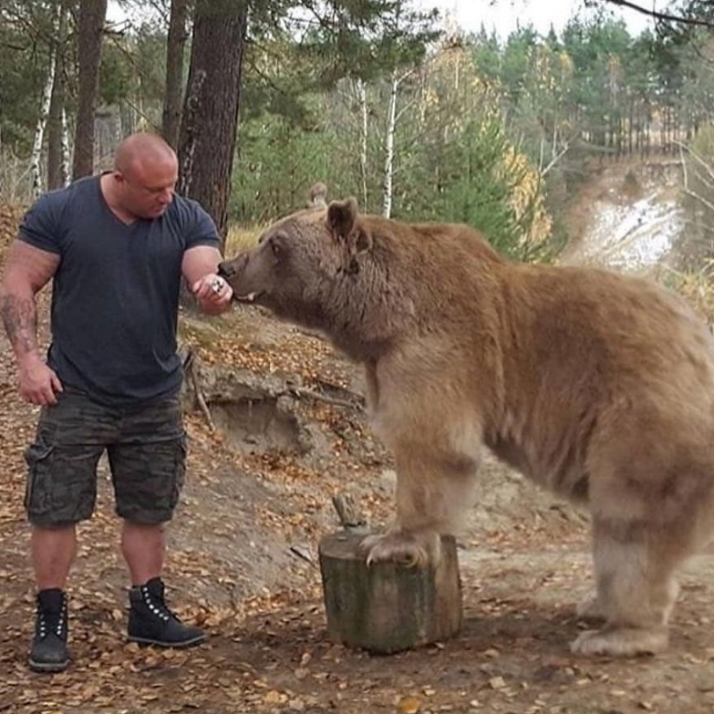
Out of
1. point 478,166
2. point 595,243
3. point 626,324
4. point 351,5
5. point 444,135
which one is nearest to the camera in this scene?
point 626,324

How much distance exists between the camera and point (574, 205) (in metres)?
77.2

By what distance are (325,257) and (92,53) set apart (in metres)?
15.3

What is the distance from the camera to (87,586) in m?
6.65

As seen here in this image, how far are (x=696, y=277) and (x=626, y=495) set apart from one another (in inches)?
1656

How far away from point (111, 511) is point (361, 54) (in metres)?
7.45

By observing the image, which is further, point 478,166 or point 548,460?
point 478,166

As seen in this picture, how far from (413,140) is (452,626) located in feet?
106

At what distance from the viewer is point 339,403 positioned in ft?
39.3

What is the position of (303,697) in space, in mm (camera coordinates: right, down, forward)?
(-233, 1466, 4970)

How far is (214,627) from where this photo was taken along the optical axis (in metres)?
6.26

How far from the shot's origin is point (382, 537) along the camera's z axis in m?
5.48

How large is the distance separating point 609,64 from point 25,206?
171 feet

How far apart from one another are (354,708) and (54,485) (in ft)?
5.75

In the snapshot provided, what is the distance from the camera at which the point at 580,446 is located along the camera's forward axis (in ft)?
17.1

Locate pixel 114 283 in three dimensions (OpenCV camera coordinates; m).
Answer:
(-1.14, -0.35, 5.33)

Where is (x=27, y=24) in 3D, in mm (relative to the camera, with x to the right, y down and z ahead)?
(-7132, -7211, 24473)

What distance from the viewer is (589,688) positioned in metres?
4.74

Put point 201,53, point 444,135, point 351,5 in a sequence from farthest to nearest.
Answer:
point 444,135 > point 201,53 > point 351,5

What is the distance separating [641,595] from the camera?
5095mm

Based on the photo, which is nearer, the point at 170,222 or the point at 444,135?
the point at 170,222

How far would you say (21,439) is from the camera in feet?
32.6

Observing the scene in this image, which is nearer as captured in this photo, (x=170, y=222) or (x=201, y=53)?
(x=170, y=222)
